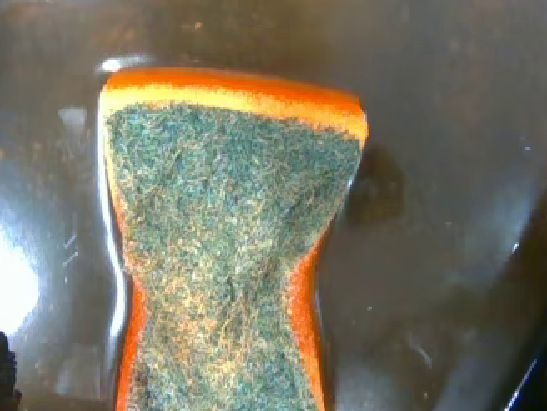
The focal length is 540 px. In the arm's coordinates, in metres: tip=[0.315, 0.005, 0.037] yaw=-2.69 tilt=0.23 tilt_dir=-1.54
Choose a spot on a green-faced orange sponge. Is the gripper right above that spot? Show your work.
Green-faced orange sponge: pixel (220, 263)
Spot straight below the gripper: (267, 280)
Gap right in the picture ≈ -0.011 m
Gap up in the picture ≈ 0.005 m
Picture right, in the arm's axes = (cos(yaw), sin(yaw)) = (cos(-2.69), sin(-2.69)) = (-0.900, -0.436)
Picture up, in the arm's axes = (-sin(yaw), cos(yaw)) = (0.436, -0.900)
Move = gap right · picture right + gap up · picture up = -0.011 · (-0.900, -0.436) + 0.005 · (0.436, -0.900) = (0.012, 0.000) m
Target = tip + move = (0.315, 0.005) + (0.012, 0.000) = (0.327, 0.005) m
Length of the move = √(0.012² + 0.000²) = 0.012 m
Lined up (within 0.02 m)? 0.012 < 0.02, so yes
